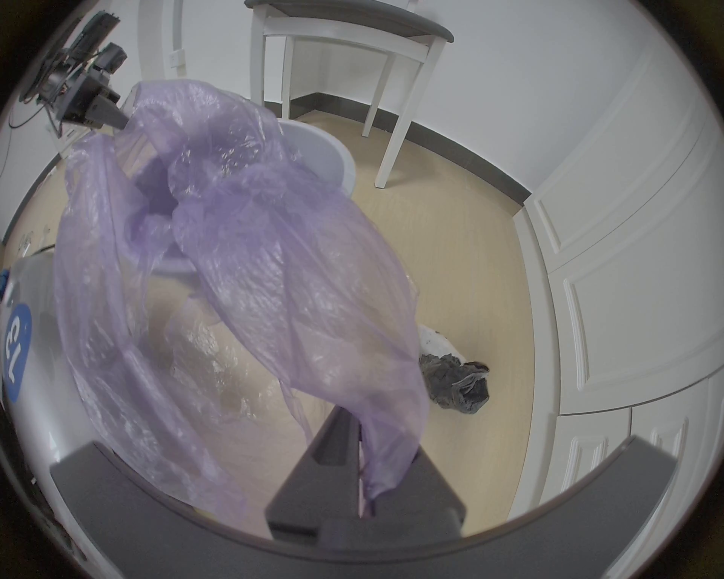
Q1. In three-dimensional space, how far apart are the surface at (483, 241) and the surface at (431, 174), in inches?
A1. About 13.2 inches.

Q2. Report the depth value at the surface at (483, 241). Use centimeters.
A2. About 56.3 centimeters.

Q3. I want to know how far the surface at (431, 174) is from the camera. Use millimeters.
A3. About 671 millimeters.

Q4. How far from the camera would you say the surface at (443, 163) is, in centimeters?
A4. About 75.5 centimeters.

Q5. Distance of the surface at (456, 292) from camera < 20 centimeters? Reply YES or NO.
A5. NO.

